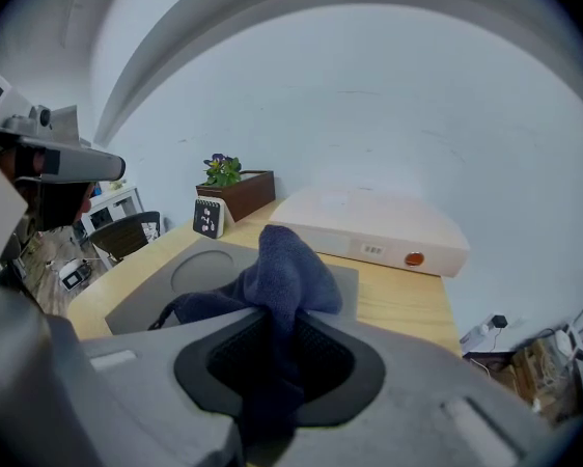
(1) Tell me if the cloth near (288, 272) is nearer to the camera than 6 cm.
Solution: No
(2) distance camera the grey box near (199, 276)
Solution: 16.8 cm
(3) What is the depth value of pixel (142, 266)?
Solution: 24.2 cm
